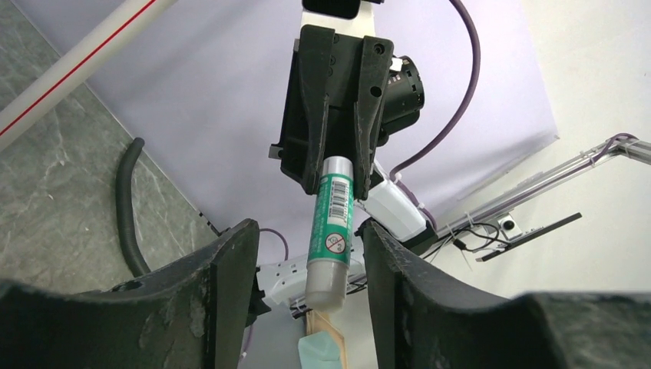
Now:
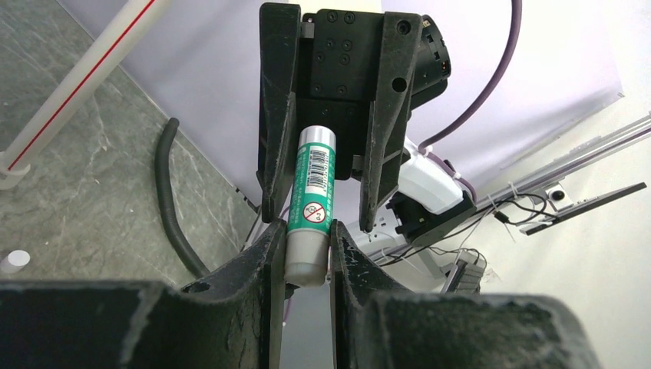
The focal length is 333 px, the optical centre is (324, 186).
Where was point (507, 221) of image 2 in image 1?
[464, 248]
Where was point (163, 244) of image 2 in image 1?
[119, 266]
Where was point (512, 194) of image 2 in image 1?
[468, 224]
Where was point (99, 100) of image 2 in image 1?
[60, 114]
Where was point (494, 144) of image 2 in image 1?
[451, 177]
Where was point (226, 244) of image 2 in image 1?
hidden
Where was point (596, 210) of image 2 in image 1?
[542, 237]
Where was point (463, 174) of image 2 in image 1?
[425, 204]
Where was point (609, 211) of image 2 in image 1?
[552, 242]
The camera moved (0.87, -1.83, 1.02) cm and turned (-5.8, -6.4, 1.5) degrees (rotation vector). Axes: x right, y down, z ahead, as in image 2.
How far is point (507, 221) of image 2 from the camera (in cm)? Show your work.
In image 1: (464, 248)
Lens distortion: small
Without the rotation = (464, 248) rotated by (5.8, 6.4, -1.5) degrees = (509, 212)
Shift in y = 212 − 221 = -9 px, too small to triangulate
Depth ≈ 70.3 cm
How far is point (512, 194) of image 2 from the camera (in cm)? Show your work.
In image 1: (468, 224)
Lens distortion: small
Without the rotation = (468, 224) rotated by (5.8, 6.4, -1.5) degrees = (514, 187)
Shift in y = 187 − 194 = -7 px, too small to triangulate
Depth ≈ 78.1 cm
